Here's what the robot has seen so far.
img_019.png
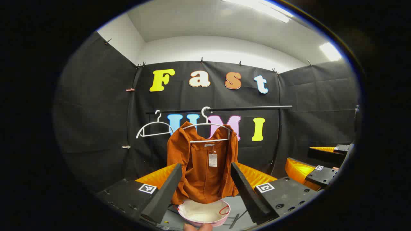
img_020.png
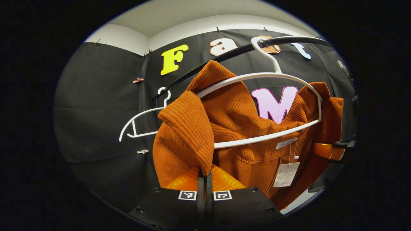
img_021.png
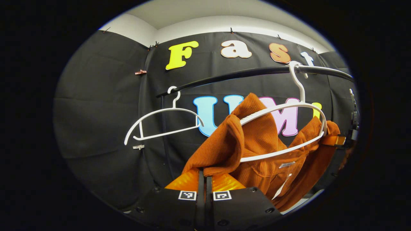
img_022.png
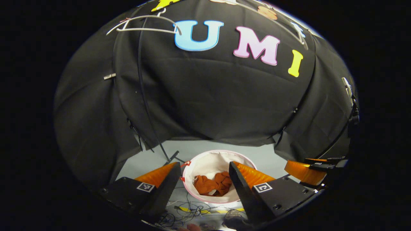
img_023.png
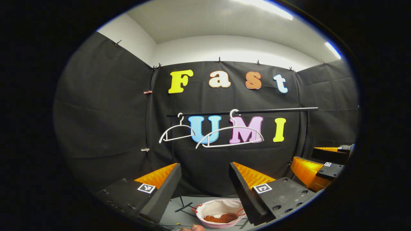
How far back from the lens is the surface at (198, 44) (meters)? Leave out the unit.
1.228
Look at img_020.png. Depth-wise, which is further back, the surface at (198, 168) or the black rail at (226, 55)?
black rail at (226, 55)
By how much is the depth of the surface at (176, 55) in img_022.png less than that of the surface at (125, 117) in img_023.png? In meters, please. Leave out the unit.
0.232
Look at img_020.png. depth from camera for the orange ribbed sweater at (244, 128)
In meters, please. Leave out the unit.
0.142
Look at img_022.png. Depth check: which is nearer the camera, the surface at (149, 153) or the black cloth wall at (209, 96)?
black cloth wall at (209, 96)
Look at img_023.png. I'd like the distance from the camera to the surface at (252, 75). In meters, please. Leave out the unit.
1.011
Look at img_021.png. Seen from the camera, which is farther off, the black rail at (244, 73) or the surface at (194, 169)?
black rail at (244, 73)
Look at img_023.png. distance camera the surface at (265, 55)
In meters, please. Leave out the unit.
1.027
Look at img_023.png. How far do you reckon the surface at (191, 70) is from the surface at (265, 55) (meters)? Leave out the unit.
1.075
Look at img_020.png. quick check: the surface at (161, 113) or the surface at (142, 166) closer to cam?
surface at (161, 113)
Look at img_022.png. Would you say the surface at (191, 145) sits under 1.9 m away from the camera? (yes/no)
Yes
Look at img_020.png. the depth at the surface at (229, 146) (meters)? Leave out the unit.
0.135
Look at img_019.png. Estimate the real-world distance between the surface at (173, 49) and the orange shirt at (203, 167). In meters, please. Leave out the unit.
1.715
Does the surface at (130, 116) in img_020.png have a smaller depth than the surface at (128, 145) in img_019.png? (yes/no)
Yes
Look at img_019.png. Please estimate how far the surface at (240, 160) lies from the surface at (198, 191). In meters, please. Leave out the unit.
0.649
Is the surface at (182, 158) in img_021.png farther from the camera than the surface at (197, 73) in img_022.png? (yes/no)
Yes
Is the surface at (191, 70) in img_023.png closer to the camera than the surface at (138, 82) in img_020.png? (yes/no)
No
